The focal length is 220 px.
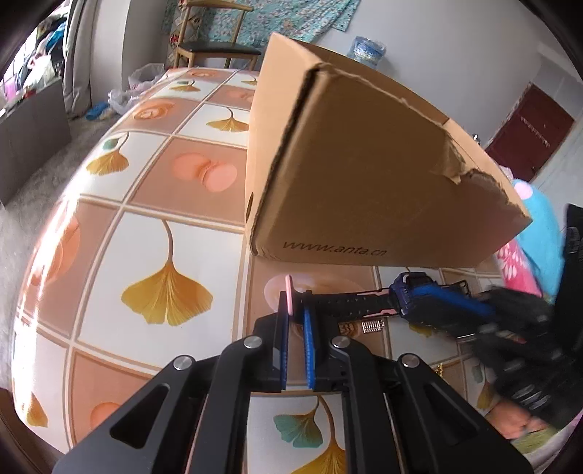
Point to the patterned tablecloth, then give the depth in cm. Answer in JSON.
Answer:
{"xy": [146, 255], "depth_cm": 11.8}

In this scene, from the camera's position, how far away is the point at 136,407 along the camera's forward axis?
0.040 metres

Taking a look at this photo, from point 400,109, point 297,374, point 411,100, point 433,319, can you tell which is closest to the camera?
point 400,109

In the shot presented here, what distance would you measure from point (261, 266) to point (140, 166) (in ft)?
0.450

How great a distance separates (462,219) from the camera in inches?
4.89

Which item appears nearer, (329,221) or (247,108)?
(329,221)

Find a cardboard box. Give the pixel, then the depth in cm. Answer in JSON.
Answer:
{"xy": [364, 164], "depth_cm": 8.3}

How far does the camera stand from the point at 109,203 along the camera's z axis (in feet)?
0.406

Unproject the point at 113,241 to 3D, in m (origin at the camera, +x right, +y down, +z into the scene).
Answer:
(-0.117, -0.003, 0.112)

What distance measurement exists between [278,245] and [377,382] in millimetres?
91

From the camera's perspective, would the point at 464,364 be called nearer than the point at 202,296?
No

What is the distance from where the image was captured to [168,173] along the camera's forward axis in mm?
158

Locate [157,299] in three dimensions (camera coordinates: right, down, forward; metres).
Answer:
(-0.076, 0.030, 0.107)

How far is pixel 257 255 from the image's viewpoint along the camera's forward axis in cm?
14.5

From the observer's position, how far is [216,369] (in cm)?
6.2

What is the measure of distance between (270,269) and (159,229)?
0.262 feet

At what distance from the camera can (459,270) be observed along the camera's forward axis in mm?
219

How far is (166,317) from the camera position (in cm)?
10.4

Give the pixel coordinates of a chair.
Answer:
(215,47)

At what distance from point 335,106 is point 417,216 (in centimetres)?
8.7
